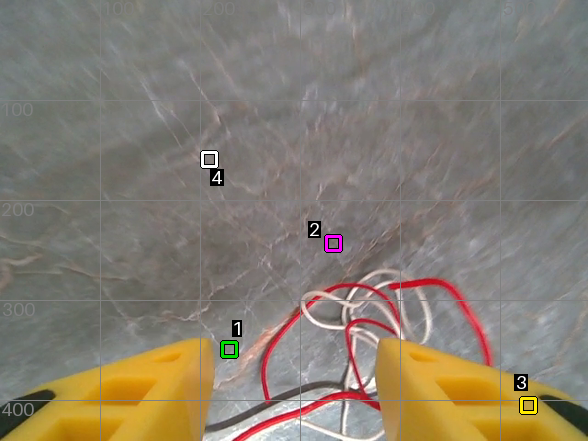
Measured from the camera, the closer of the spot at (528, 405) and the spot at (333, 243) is the spot at (528, 405).
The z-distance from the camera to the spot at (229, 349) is 158 millimetres.
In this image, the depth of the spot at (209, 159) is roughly 163 millimetres.
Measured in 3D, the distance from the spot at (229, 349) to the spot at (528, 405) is 121 millimetres.
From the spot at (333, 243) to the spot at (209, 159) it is 70 millimetres.
